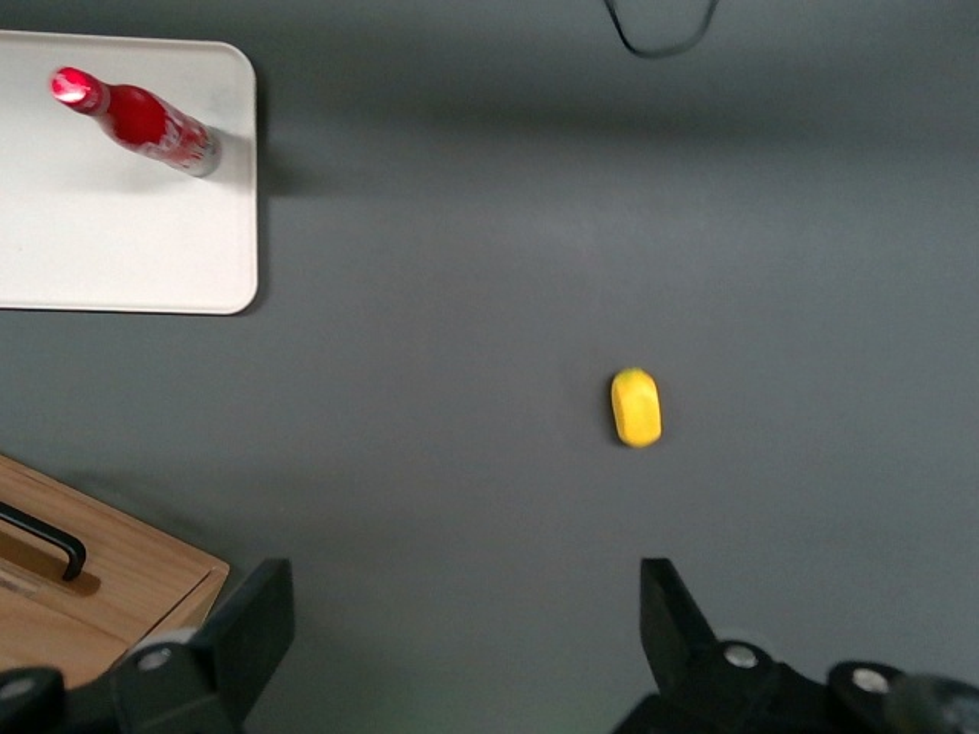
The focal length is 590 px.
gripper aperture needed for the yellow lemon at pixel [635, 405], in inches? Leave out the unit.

1.8

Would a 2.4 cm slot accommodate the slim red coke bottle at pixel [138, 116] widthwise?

No

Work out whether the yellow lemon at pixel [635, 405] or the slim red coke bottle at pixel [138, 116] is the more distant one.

yellow lemon

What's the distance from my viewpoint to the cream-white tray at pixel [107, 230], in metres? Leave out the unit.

0.597

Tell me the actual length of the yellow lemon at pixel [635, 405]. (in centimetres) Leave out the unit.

8.1

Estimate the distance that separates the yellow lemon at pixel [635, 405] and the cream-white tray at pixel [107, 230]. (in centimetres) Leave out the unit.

56.8

